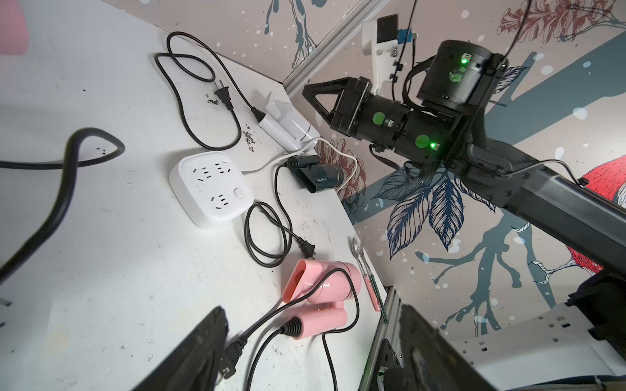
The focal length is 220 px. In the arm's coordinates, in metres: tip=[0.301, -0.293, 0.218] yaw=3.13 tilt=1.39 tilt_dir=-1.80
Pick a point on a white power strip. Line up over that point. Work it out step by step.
White power strip: at (207, 182)
Where the gripper would land: (132, 378)
Offset right in the picture ~ -0.024 m, after correcting for the viewing angle (in raw pixels, the point is right of the landing spot)
Offset up in the picture ~ 0.190 m
Picture right, in the arm's axes = (cos(yaw), sin(yaw)) = (cos(3.13), sin(3.13)) = (-1.000, 0.012)
Picture up, in the arm's axes = (-sin(yaw), cos(yaw)) = (-0.012, -1.000)
Move = offset right * picture right + offset up * picture up = -0.024 * (-1.000, 0.012) + 0.190 * (-0.012, -1.000) = (0.022, -0.190) m
Target = tip + move = (0.301, -0.293) + (0.022, -0.190) = (0.323, -0.483) m
Distance to move = sqrt(0.022**2 + (-0.190)**2) = 0.191 m
Lined up to begin with (within 0.02 m)? 0.191 >= 0.02, so no
